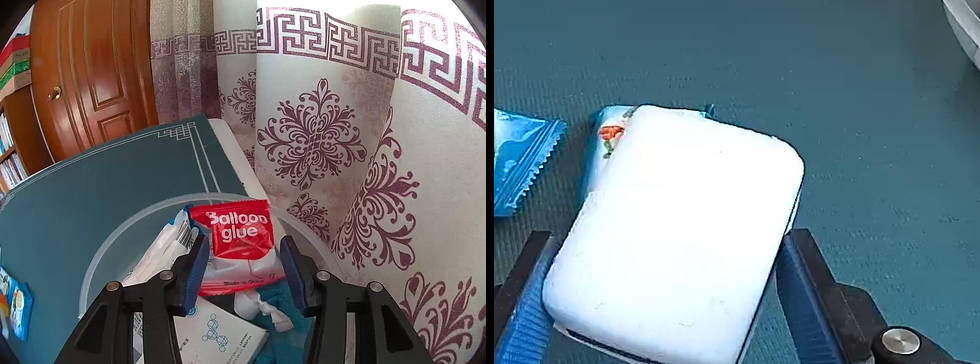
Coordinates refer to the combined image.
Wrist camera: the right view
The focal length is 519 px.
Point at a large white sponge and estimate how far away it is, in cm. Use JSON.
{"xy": [676, 244], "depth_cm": 10.7}
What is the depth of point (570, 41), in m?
0.269
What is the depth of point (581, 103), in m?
0.238
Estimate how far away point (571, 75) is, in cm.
25.1
